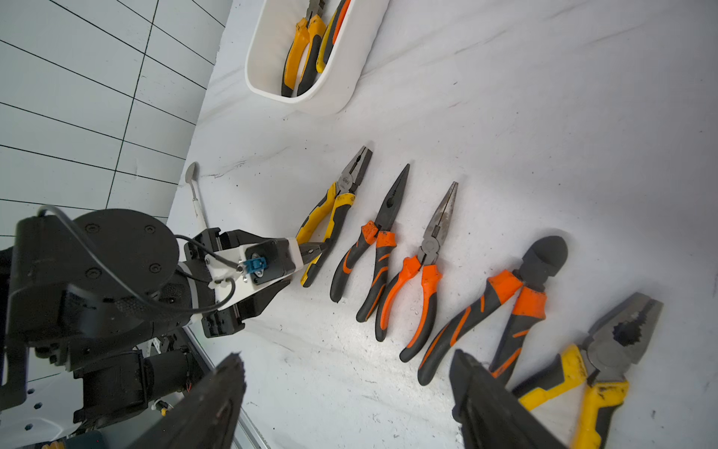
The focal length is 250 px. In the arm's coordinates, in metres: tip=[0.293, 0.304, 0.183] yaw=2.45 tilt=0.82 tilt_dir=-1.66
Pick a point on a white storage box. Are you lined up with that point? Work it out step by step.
White storage box: pixel (267, 51)
Where the gripper would land, going straight down: (443, 313)
Error right in the image: about -0.209 m
Error up in the image: about 0.325 m
Image right, in the arm's axes = (cos(yaw), sin(yaw)) = (cos(2.45), sin(2.45)) = (-0.770, 0.638)
Image up, in the arm's axes = (-sin(yaw), cos(yaw)) = (-0.638, -0.770)
Move = error right * image right + error up * image up = -0.209 * (-0.770, 0.638) + 0.325 * (-0.638, -0.770) = (-0.046, -0.384) m
Goal = tip + move = (0.293, 0.304) + (-0.046, -0.384) = (0.247, -0.080) m
Distance to move = sqrt((-0.046)^2 + (-0.384)^2) = 0.387 m
Lined up (within 0.02 m)? 0.387 >= 0.02, so no
